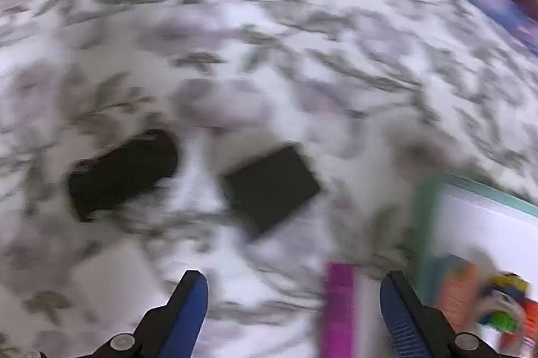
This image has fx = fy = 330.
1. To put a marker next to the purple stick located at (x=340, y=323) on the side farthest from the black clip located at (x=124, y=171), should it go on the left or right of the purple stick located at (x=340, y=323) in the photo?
right
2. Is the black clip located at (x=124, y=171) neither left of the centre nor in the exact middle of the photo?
no
